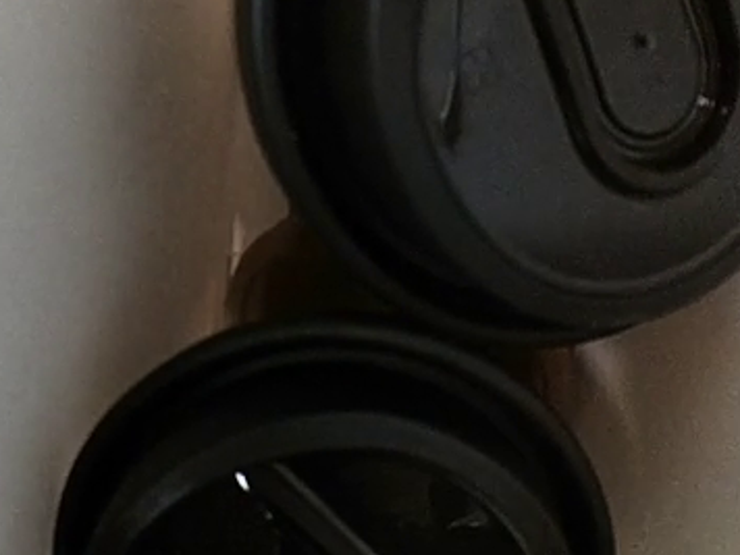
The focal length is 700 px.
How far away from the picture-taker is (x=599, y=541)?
0.093 metres

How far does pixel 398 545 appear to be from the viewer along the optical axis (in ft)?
0.276

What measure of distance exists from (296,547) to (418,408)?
0.023 metres

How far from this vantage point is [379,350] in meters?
0.093

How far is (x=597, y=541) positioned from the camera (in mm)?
93

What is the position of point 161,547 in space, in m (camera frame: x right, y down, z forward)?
(-0.026, 0.034, 0.081)

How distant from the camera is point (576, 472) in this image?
94 mm

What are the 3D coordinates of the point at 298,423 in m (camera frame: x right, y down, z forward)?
(-0.008, 0.017, 0.079)

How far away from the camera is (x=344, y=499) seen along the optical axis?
0.084 metres

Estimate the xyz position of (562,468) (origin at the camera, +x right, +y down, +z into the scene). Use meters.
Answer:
(0.027, 0.026, 0.093)

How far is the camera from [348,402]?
8.2 cm

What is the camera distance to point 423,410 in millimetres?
84

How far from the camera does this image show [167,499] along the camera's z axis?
7.7cm
